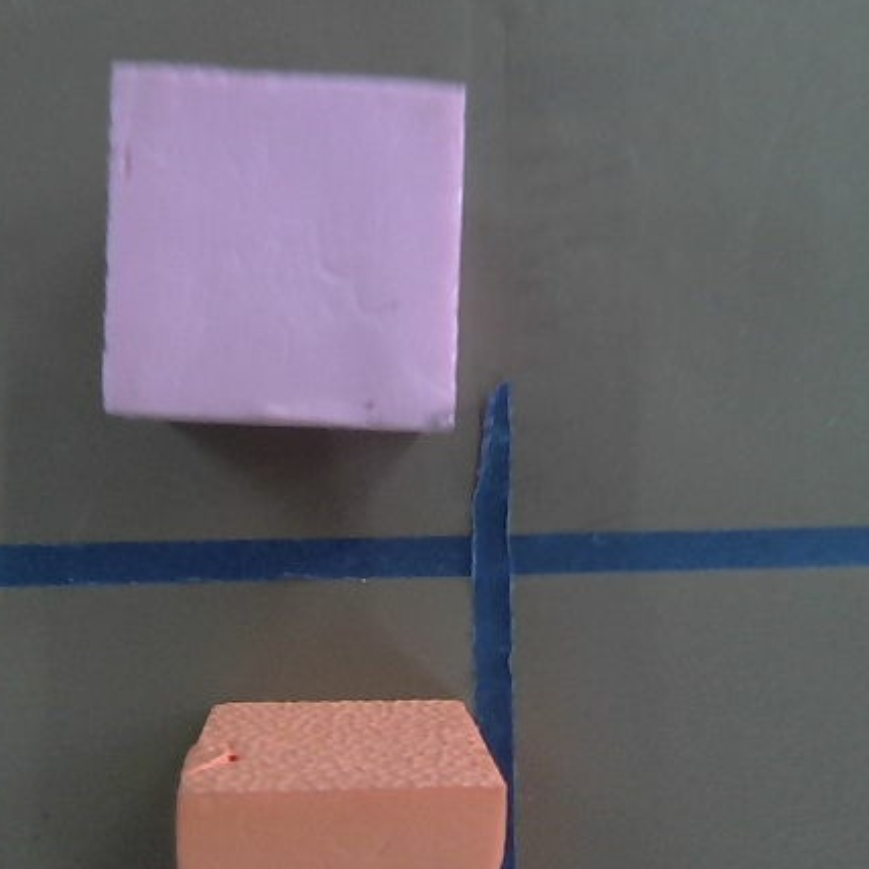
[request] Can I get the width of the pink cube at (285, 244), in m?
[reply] 0.062 meters
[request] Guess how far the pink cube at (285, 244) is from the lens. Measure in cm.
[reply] Around 16.7 centimeters.
